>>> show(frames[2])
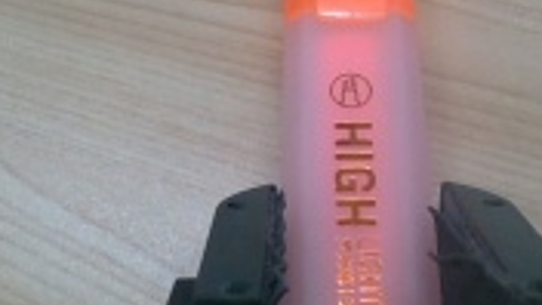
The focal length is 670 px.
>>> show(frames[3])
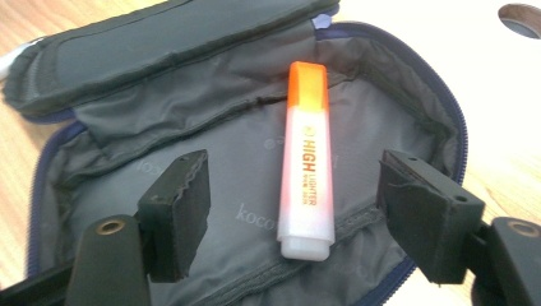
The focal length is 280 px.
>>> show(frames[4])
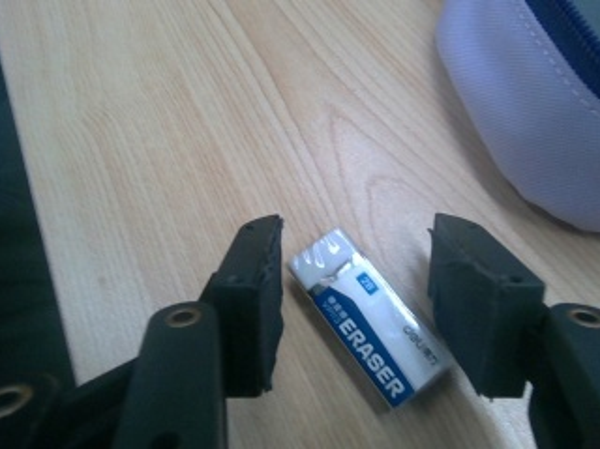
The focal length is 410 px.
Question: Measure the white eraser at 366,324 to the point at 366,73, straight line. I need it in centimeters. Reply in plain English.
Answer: It comes to 8.9 centimetres.

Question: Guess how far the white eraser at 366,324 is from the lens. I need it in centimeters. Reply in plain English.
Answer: It's about 9.7 centimetres away.

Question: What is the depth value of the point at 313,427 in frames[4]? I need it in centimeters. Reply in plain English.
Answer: The camera is 9.6 centimetres from the point at 313,427 in frames[4].

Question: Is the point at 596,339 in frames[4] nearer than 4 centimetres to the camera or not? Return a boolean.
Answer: False

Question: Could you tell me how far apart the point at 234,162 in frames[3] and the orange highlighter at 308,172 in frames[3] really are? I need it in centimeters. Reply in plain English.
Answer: Best guess: 4.7 centimetres.

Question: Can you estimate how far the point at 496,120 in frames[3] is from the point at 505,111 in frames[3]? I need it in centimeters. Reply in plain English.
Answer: About 1.2 centimetres, straight-line.

